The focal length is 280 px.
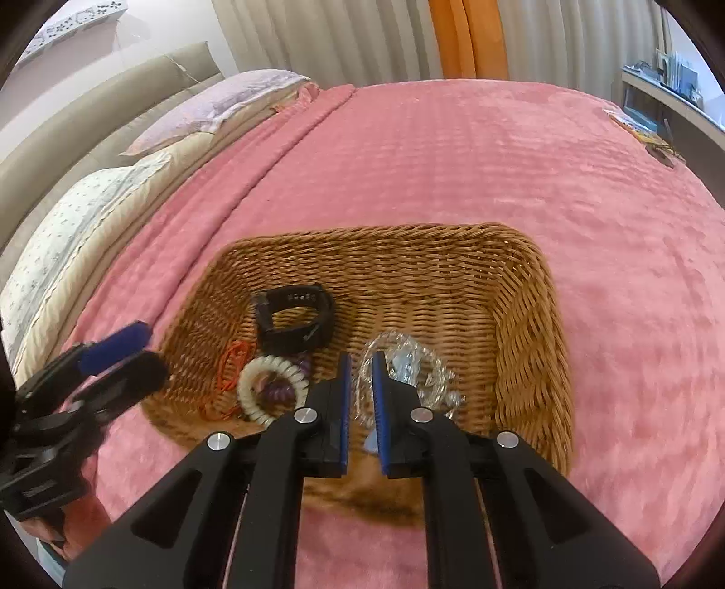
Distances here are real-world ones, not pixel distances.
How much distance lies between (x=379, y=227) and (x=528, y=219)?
0.566 feet

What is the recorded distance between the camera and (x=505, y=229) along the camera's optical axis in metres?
0.179

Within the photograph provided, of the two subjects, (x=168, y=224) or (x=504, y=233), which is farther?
(x=168, y=224)

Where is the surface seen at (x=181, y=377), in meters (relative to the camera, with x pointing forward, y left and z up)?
(0.195, 0.154, -0.070)

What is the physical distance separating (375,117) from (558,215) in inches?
20.82

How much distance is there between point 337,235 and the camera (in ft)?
0.721

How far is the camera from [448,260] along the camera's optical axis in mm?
201

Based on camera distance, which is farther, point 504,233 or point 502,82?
point 502,82

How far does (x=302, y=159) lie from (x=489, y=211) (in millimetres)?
386

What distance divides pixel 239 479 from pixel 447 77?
1899 mm

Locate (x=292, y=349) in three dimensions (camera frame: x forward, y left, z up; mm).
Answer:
(180, 46, -36)

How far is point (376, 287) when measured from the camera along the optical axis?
9.10 inches

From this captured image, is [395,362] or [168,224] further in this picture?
[168,224]

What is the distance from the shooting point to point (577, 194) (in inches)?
10.45

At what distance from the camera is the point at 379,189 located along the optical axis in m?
0.356

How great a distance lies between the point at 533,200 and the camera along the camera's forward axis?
273 millimetres

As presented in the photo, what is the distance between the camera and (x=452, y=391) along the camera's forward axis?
0.512 feet

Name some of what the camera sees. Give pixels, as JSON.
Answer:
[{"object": "clear bead bracelet", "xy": [408, 367]}]
